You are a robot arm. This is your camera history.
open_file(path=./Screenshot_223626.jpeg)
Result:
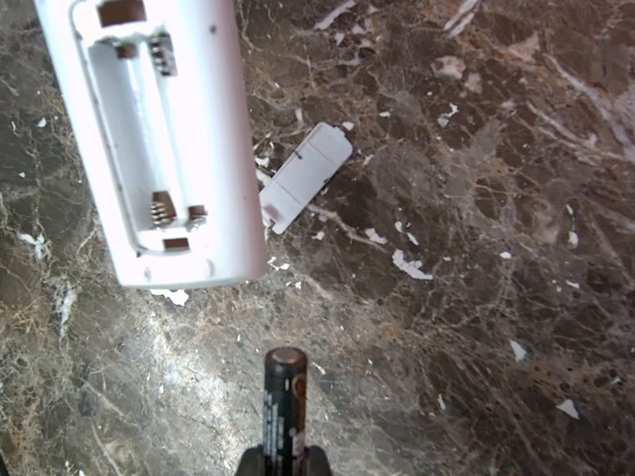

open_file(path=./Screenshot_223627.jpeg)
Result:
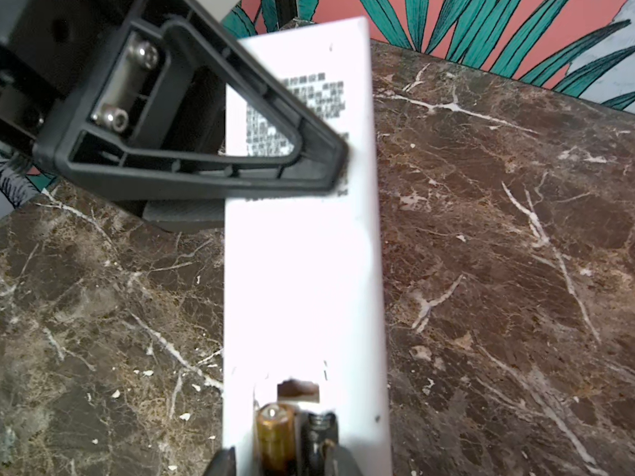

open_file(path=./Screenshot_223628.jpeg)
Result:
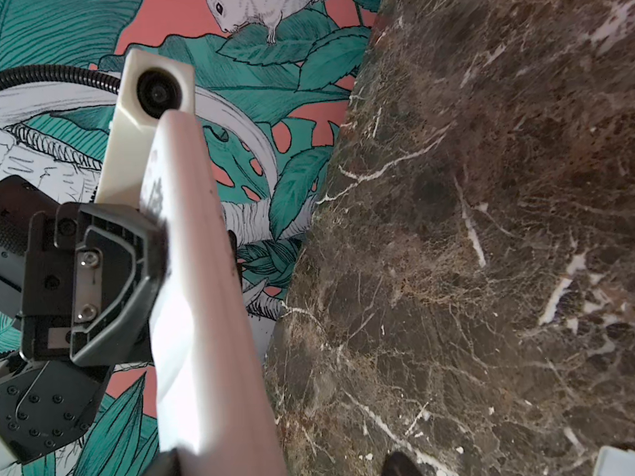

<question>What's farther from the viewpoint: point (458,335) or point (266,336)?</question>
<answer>Looks like point (266,336).</answer>
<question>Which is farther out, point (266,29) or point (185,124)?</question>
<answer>That's point (266,29).</answer>
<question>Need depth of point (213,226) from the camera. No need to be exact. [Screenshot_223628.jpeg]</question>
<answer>11 cm, roughly.</answer>
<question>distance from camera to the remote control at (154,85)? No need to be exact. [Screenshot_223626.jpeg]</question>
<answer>10 cm from the camera.</answer>
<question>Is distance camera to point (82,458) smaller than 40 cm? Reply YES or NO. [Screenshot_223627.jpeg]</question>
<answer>YES</answer>
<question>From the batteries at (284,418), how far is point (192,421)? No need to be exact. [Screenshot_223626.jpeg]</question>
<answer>13 cm</answer>
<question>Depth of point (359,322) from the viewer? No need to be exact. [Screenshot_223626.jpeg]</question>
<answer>It's 19 cm away.</answer>
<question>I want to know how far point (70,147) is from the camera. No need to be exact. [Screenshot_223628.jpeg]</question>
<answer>Looks like 52 cm.</answer>
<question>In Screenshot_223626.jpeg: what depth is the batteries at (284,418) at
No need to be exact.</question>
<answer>I'd say 8 cm.</answer>
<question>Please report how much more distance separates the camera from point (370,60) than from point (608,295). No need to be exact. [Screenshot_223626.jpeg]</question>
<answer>4 cm.</answer>
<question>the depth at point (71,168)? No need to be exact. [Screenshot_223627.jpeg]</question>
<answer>Close to 10 cm.</answer>
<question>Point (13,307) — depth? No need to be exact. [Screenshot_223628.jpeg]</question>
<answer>22 cm or so.</answer>
